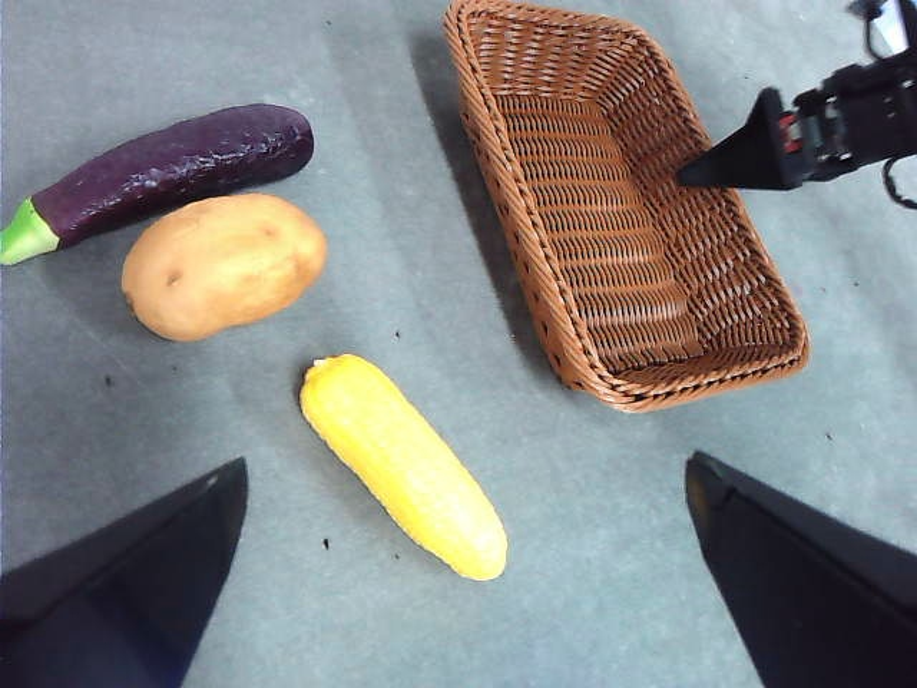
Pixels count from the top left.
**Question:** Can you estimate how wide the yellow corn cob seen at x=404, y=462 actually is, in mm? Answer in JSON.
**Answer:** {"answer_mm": 41}

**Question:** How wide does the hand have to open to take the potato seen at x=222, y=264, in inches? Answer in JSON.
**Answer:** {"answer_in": 2.4}

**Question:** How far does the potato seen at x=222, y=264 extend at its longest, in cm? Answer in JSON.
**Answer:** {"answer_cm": 9.2}

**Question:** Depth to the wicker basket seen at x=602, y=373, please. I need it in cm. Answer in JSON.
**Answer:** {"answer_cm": 34.5}

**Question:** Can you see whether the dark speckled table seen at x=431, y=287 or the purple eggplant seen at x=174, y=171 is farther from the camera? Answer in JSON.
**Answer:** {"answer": "dark speckled table"}

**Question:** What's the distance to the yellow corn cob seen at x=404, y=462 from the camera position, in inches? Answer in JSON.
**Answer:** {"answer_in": 11.9}

